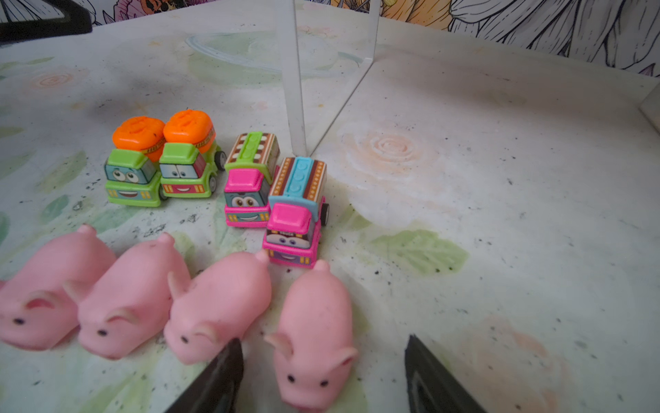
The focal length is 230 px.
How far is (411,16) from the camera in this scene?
421 millimetres

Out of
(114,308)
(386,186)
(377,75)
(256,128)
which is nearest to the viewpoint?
(114,308)

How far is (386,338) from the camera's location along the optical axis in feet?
0.348

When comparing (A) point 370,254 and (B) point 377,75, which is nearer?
(A) point 370,254

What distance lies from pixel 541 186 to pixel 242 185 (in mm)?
203

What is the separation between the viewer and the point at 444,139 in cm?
19.8

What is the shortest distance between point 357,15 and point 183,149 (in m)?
0.453

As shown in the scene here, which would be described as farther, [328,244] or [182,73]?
[182,73]

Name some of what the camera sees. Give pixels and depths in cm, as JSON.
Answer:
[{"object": "endmost pig", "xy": [314, 340], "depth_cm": 8.2}]

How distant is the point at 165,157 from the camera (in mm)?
137

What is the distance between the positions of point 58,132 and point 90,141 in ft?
0.124

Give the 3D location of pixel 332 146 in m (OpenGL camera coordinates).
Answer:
(0.007, 0.055, -0.191)

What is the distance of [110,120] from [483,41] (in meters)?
0.486

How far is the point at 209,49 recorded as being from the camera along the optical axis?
320 mm

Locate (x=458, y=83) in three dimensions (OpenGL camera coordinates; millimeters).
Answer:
(153, 144, -263)

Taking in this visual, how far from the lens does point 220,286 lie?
0.095m

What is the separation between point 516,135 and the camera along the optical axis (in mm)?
202

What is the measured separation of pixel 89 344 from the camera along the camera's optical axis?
89mm
